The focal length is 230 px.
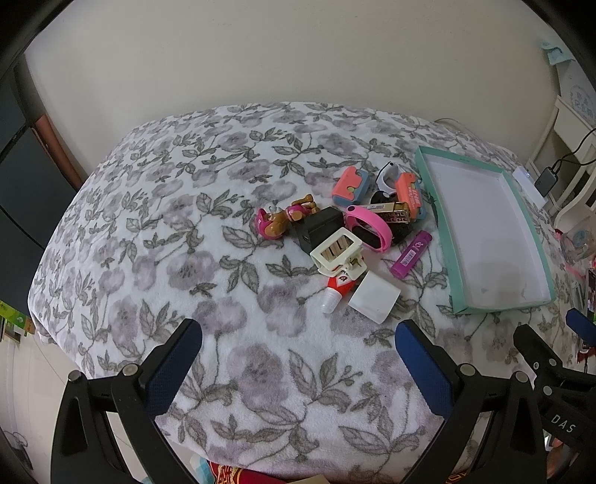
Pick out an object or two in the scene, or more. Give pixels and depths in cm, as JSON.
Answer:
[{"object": "gold-patterned case", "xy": [395, 216], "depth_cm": 27.0}]

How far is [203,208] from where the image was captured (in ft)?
1.133

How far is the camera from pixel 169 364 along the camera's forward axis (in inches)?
2.94

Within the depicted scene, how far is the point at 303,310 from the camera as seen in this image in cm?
25.7

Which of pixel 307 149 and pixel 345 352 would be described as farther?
pixel 307 149

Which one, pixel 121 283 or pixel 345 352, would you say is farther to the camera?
pixel 121 283

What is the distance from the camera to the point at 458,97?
41.9 centimetres

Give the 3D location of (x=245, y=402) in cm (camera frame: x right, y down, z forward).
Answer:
(-5.6, 16.0, 20.8)

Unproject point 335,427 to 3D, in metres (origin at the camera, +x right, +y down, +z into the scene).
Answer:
(0.040, 0.182, 0.190)

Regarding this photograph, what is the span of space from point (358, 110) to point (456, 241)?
1.353 ft

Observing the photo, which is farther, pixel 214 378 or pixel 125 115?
pixel 125 115

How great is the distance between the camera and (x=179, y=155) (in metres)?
0.437

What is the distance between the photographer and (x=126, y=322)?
25.5 cm

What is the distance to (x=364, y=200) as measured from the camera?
332 mm

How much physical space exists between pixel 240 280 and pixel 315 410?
0.178 metres

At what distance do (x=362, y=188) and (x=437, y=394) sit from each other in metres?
0.305

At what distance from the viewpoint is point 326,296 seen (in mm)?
249

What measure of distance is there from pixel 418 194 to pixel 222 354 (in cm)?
33.2
